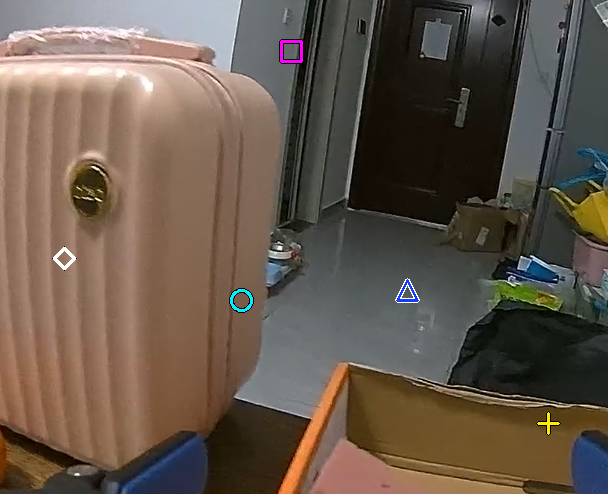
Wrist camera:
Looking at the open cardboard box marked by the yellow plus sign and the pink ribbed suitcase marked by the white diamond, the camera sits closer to the pink ribbed suitcase.
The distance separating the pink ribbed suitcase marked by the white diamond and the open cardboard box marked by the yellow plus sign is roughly 0.30 m.
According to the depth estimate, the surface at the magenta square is 3.11 m from the camera.
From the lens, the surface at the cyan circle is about 0.35 m away.
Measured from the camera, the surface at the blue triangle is 2.97 m away.
